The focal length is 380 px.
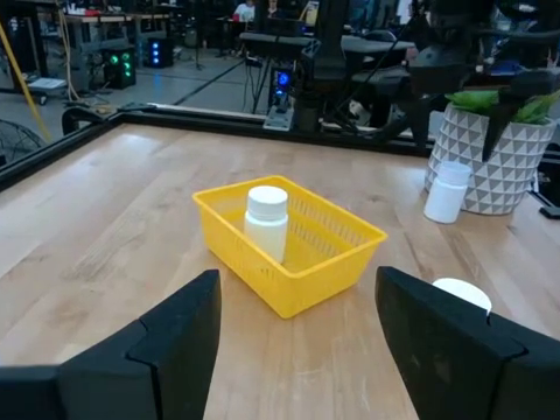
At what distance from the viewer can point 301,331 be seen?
0.31m

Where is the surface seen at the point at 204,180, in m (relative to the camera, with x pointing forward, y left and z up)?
(0.562, 0.113, 0.044)

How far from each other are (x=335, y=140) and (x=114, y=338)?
0.74 metres

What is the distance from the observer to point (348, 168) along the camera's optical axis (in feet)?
2.19

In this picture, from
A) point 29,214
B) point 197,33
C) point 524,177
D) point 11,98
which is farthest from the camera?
point 197,33

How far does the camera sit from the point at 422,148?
0.76 m

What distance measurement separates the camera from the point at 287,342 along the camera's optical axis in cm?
29.7

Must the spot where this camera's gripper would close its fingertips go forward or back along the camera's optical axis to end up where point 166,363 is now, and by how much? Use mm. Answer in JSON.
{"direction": "back", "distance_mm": 48}

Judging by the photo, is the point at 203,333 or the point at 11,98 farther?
the point at 11,98

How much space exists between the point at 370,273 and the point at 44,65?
4049mm

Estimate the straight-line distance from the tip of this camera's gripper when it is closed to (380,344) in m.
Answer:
0.23

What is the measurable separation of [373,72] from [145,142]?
33.64 inches

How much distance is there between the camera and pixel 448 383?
7.3 centimetres

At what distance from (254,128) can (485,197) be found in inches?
17.43

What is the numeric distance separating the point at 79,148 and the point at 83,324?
431 mm

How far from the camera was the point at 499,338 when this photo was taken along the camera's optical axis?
0.213 feet

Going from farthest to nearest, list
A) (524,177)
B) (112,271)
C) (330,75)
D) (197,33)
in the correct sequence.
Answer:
(197,33)
(330,75)
(524,177)
(112,271)

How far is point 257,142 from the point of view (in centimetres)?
75.0

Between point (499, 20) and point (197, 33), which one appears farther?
point (197, 33)

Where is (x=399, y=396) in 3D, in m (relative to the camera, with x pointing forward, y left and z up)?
(0.264, -0.083, -0.130)

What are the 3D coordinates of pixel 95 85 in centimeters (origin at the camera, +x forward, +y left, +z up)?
(355.2, 178.7, 120.0)

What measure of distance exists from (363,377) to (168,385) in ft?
0.80

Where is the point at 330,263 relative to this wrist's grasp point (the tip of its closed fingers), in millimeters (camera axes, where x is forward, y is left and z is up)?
(196, -36, -22)

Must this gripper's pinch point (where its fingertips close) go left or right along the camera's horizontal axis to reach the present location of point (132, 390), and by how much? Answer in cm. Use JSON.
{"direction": "left", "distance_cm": 2.5}

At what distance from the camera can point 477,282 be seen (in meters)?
0.40

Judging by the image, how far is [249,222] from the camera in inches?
13.46

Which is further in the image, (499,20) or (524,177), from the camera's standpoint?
(524,177)
